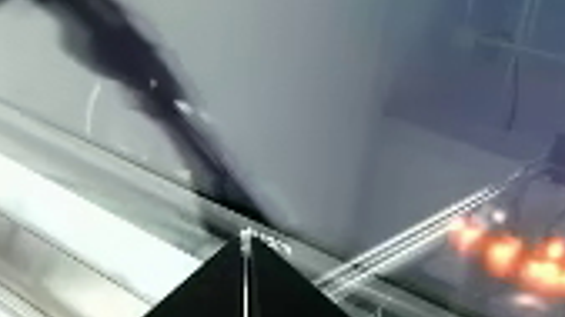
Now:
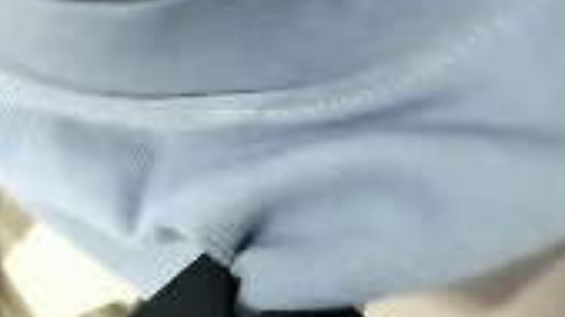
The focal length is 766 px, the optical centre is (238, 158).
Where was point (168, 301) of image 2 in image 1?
on the gripper
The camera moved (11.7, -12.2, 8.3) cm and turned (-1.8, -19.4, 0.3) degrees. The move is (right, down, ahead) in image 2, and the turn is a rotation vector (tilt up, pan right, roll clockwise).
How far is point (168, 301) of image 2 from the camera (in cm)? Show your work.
Same point in image 1: it moves with the camera, so can't triangulate
Depth ≈ 12.9 cm
